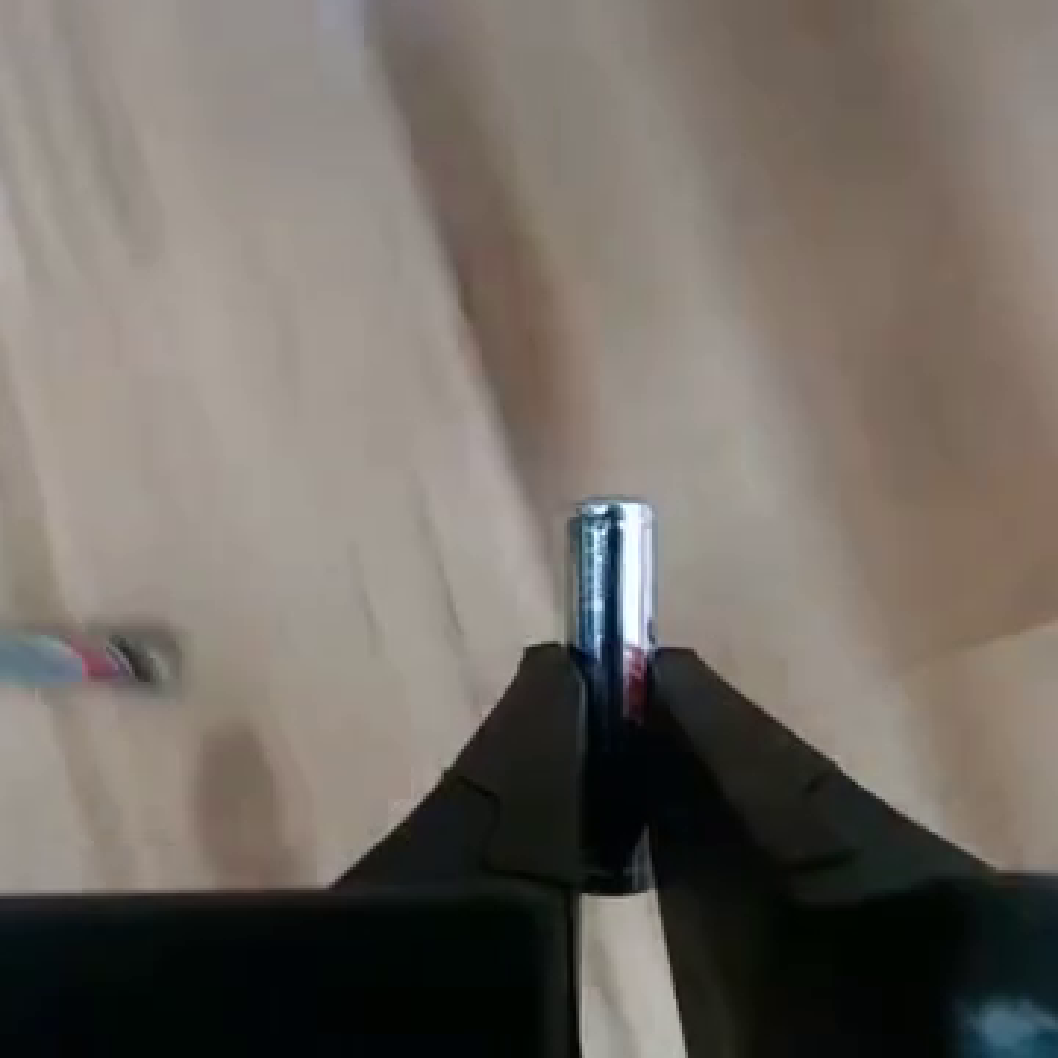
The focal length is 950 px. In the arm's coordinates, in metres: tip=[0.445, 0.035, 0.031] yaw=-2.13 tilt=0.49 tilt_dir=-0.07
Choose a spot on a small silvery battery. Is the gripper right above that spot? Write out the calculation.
Small silvery battery: pixel (609, 568)
Where the gripper would land: (655, 668)
Gap right in the picture ≈ 0.002 m
Gap up in the picture ≈ 0.014 m
Picture right, in the arm's axes = (cos(yaw), sin(yaw)) = (cos(-2.13), sin(-2.13)) = (-0.531, -0.848)
Picture up, in the arm's axes = (-sin(yaw), cos(yaw)) = (0.848, -0.531)
Move = gap right · picture right + gap up · picture up = 0.002 · (-0.531, -0.848) + 0.014 · (0.848, -0.531) = (0.011, -0.009) m
Goal = tip + move = (0.445, 0.035) + (0.011, -0.009) = (0.456, 0.026) m
Distance to move = √(0.011² + (-0.009)²) = 0.014 m
Lined up (within 0.02 m)? 0.014 < 0.02, so yes
